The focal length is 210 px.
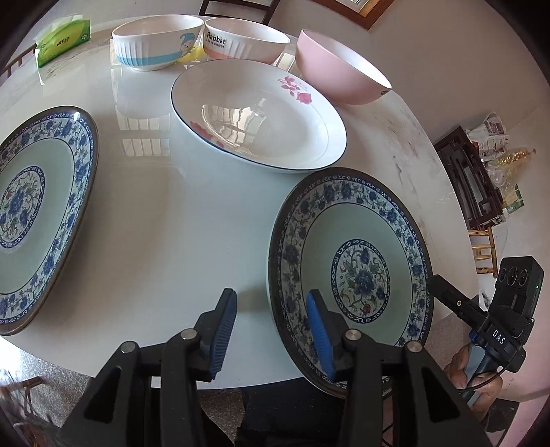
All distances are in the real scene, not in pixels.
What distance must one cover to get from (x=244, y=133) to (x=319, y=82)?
136 mm

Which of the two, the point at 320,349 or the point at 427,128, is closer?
the point at 320,349

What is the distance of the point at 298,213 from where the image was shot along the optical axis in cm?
14.5

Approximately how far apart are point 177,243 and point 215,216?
0.104 feet

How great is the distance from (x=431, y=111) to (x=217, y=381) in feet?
6.78

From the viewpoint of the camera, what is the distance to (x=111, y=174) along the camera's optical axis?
0.12 m

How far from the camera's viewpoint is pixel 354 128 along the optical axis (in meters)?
0.26

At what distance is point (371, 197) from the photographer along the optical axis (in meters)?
0.19

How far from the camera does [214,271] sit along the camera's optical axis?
0.416 feet

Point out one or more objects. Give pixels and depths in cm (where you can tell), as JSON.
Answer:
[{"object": "green tissue pack", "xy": [62, 37]}, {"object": "round white marble table", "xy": [165, 234], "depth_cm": 12.2}, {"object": "dark chair", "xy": [238, 1]}, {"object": "larger blue-patterned plate", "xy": [37, 213]}, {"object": "blue-striped bowl", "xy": [156, 41]}, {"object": "white rose plate", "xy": [258, 113], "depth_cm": 19.1}]

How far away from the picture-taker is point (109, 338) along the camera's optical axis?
8.7 cm

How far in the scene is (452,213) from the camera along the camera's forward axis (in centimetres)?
33.7

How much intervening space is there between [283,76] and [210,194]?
0.18 meters

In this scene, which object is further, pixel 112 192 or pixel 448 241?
pixel 448 241

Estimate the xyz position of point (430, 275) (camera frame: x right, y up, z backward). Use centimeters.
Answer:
(17.4, -4.1, -18.0)

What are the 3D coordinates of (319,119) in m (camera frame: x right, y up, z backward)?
(0.053, 0.131, -0.203)

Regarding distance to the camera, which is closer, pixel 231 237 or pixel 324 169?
pixel 231 237

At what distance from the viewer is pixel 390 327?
0.16 m
